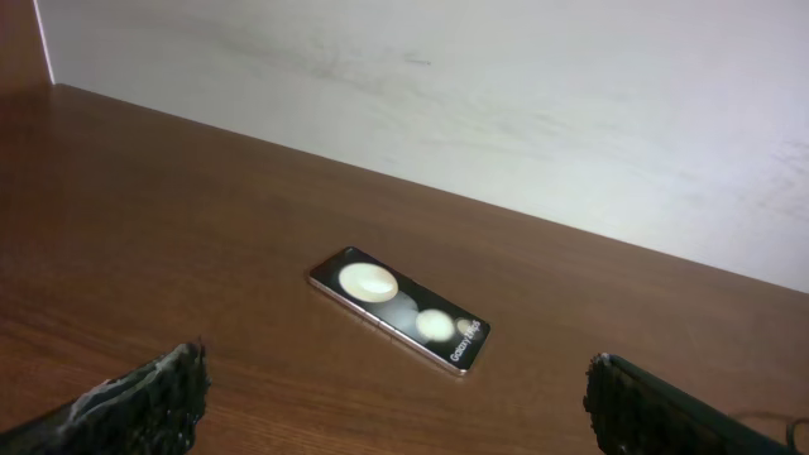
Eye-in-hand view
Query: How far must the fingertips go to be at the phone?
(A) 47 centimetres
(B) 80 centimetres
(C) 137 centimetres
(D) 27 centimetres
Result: D
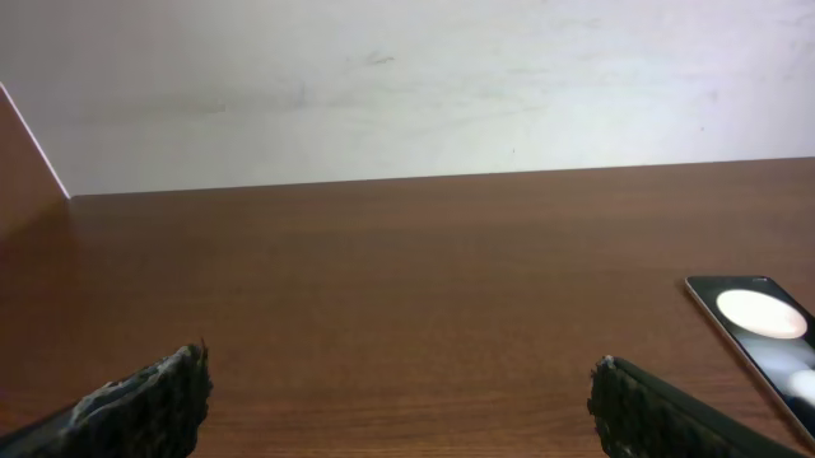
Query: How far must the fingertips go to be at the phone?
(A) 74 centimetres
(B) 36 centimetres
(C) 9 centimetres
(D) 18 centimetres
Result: B
